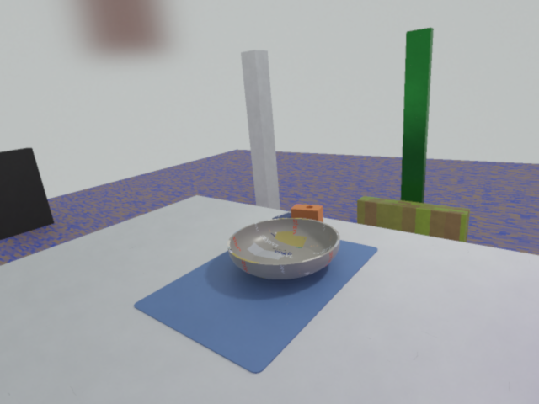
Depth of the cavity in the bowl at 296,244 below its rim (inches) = 1.7
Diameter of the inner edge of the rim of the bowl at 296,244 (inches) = 7.5
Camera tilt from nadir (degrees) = 72
